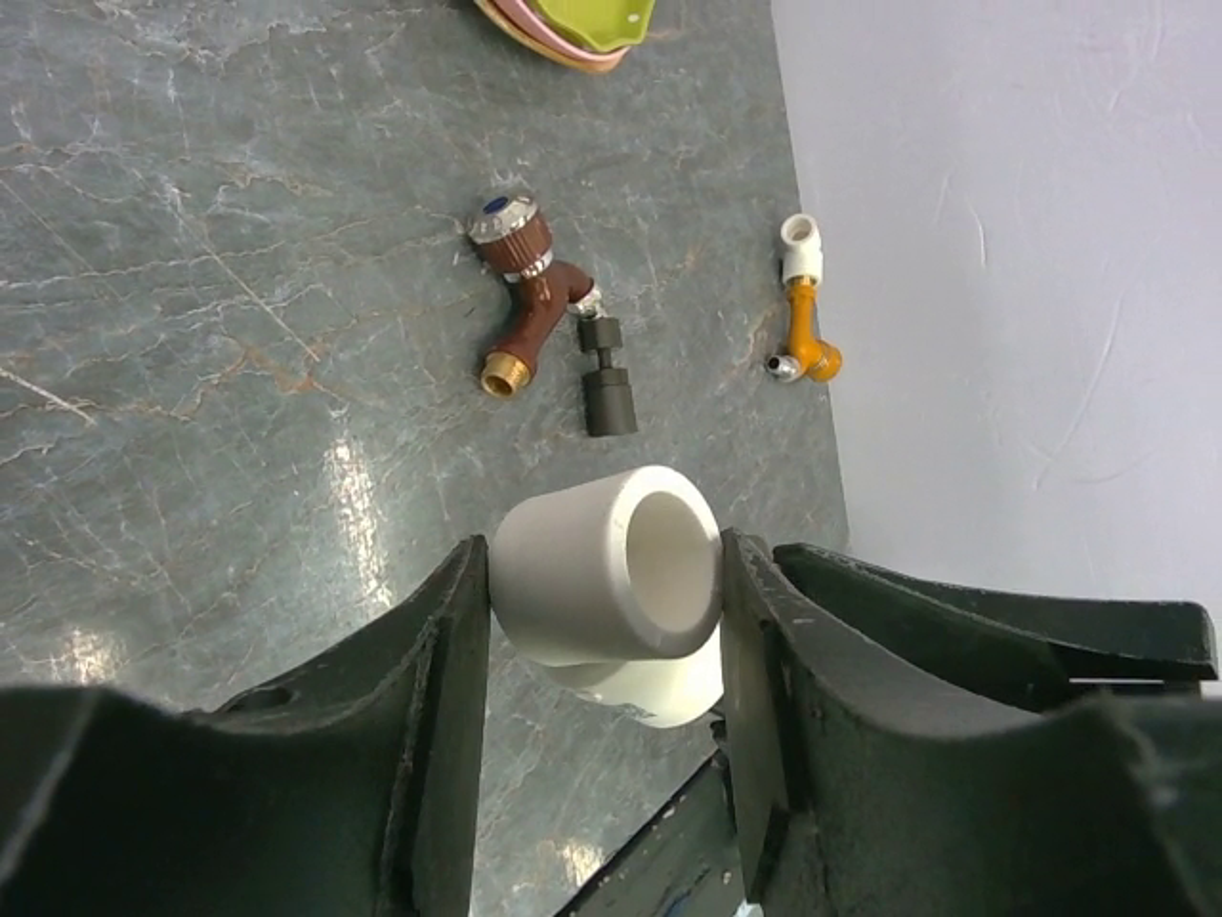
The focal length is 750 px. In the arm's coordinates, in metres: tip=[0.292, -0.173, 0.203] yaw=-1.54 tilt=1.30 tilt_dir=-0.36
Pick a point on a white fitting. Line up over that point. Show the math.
White fitting: at (604, 568)
Spot straight below the gripper: (613, 554)
Error right in the image ≈ -0.022 m
Error up in the image ≈ -0.004 m
Image right, in the arm's axes = (cos(yaw), sin(yaw)) = (cos(-1.54), sin(-1.54)) = (0.031, -1.000)
Image up, in the arm's axes = (-sin(yaw), cos(yaw)) = (1.000, 0.031)
Move = error right × image right + error up × image up = -0.022 × (0.031, -1.000) + (-0.004) × (1.000, 0.031) = (-0.005, 0.022) m
Goal = tip + move = (0.292, -0.173) + (-0.005, 0.022) = (0.287, -0.151) m
Distance to move = √((-0.005)² + 0.022²) = 0.023 m
Lined up before moving (within 0.02 m)? 0.023 ≥ 0.02, so no
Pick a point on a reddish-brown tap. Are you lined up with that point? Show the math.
Reddish-brown tap: at (510, 234)
Spot straight below the gripper: (613, 554)
Error right in the image ≈ 0.121 m, after correcting for the viewing angle (in raw pixels, the point is left of the landing spot)
Error up in the image ≈ 0.178 m
Image right, in the arm's axes = (cos(yaw), sin(yaw)) = (cos(-1.54), sin(-1.54)) = (0.031, -1.000)
Image up, in the arm's axes = (-sin(yaw), cos(yaw)) = (1.000, 0.031)
Move = error right × image right + error up × image up = 0.121 × (0.031, -1.000) + 0.178 × (1.000, 0.031) = (0.182, -0.115) m
Goal = tip + move = (0.292, -0.173) + (0.182, -0.115) = (0.474, -0.288) m
Distance to move = √(0.182² + (-0.115)²) = 0.215 m
Lined up (within 0.02 m)? 0.215 ≥ 0.02, so no
